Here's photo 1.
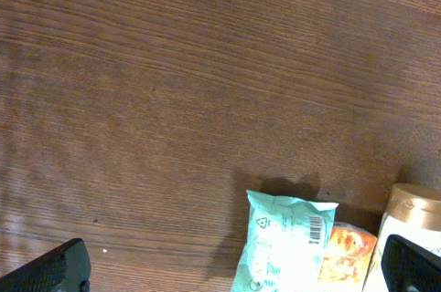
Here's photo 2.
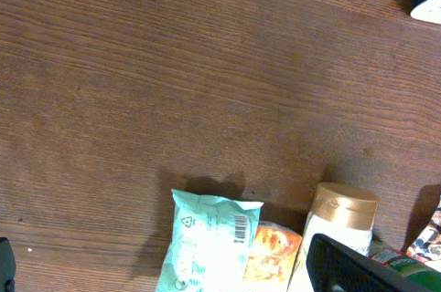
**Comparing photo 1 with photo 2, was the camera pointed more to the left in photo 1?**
yes

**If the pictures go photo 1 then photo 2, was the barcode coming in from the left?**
no

